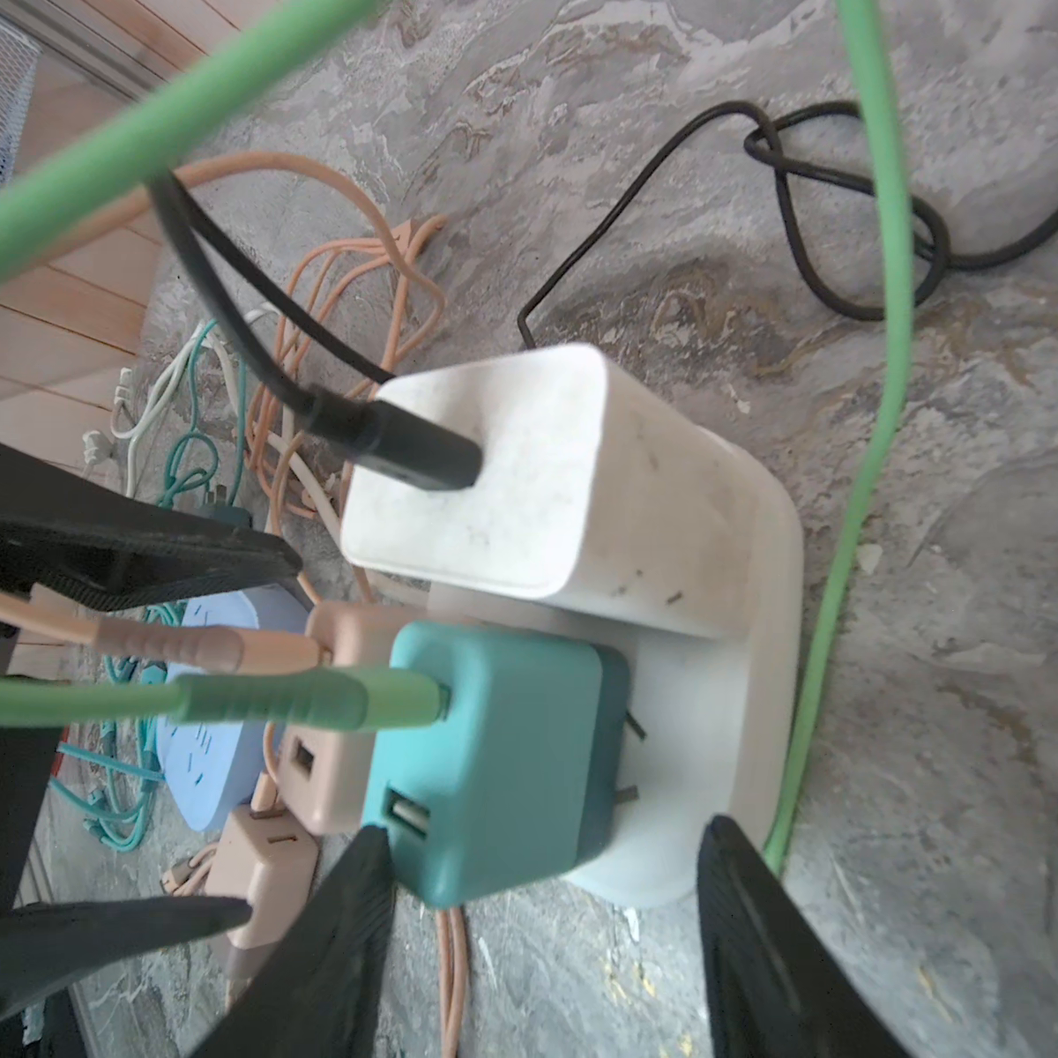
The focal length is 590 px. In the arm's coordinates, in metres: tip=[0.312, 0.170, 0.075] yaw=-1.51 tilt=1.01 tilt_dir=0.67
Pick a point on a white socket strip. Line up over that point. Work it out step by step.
White socket strip: pixel (714, 714)
Spot straight below the gripper: (524, 855)
Offset right in the picture ≈ 0.018 m
Offset up in the picture ≈ 0.020 m
Picture right, in the arm's axes = (cos(yaw), sin(yaw)) = (cos(-1.51), sin(-1.51)) = (0.061, -0.998)
Picture up, in the arm's axes = (-sin(yaw), cos(yaw)) = (0.998, 0.061)
Move = offset right × picture right + offset up × picture up = 0.018 × (0.061, -0.998) + 0.020 × (0.998, 0.061) = (0.021, -0.017) m
Goal = tip + move = (0.312, 0.170) + (0.021, -0.017) = (0.333, 0.153) m
Length of the move = √(0.021² + (-0.017)²) = 0.027 m
Lined up before moving (within 0.02 m)? 0.027 ≥ 0.02, so no
